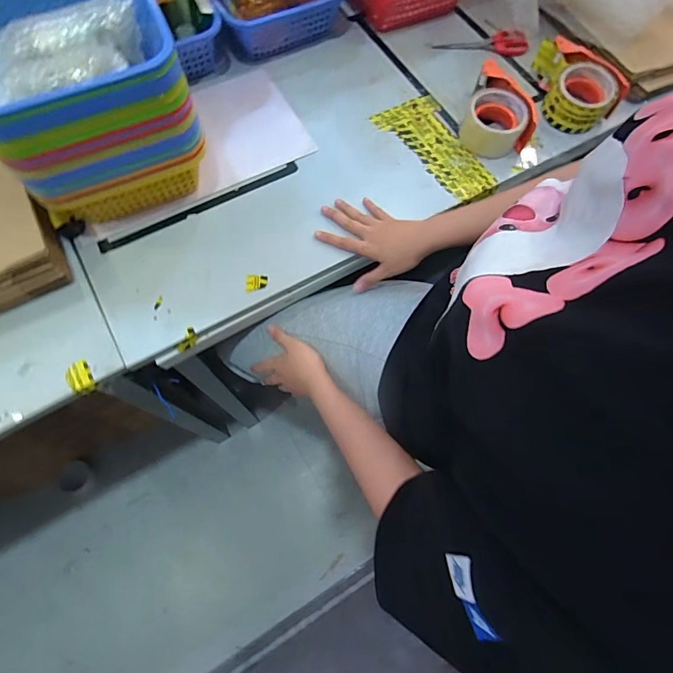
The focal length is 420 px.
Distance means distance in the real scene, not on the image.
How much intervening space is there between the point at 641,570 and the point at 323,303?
0.451m

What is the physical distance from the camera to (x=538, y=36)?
745 mm

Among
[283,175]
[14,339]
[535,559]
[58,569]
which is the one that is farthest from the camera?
[58,569]

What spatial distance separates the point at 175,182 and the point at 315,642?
0.864 meters

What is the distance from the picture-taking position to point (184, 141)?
0.520m

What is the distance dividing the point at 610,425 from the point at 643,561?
10.2cm

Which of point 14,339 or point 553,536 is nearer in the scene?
point 553,536

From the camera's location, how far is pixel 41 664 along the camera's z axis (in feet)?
3.470

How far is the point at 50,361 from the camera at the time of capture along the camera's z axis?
1.745ft

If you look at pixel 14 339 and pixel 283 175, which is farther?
pixel 283 175

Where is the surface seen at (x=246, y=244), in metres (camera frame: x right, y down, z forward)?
(-0.129, -0.132, 0.599)

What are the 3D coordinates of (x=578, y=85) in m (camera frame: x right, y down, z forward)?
(0.390, -0.407, 0.678)

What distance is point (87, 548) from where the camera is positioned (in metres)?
1.143

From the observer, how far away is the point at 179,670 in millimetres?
1048

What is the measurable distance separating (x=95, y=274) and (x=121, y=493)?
0.843 m

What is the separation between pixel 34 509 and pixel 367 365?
1140 millimetres

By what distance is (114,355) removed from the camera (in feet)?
1.745

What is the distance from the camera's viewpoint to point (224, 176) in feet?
2.072

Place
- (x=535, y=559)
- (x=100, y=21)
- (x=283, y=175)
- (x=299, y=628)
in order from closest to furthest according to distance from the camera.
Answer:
(x=535, y=559)
(x=100, y=21)
(x=283, y=175)
(x=299, y=628)

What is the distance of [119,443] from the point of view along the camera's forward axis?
1178 mm

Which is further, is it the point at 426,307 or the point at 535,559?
the point at 426,307

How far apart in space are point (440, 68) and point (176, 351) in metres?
0.667

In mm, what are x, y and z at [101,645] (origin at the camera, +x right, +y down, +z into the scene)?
(-599, 789, 1070)
